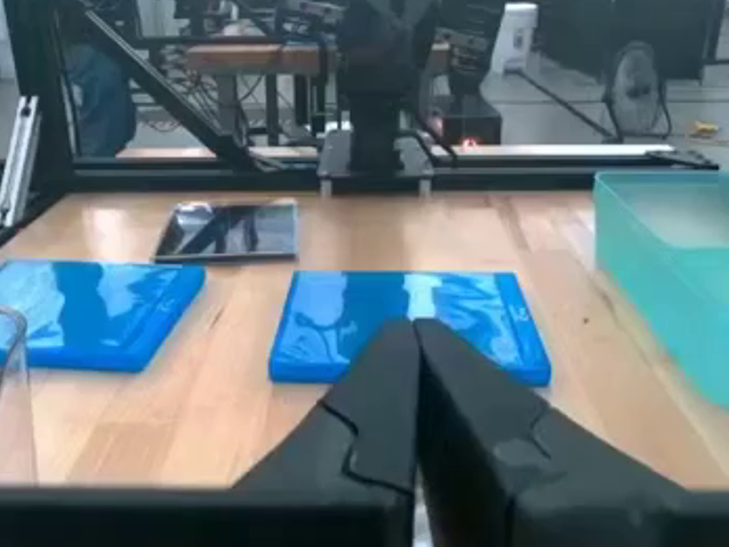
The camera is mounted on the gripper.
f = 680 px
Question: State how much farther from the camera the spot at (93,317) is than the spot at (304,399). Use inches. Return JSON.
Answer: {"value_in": 2.7}

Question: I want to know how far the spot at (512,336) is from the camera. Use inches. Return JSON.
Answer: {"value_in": 17.2}

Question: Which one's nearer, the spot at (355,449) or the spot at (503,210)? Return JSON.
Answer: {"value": "spot at (355,449)"}

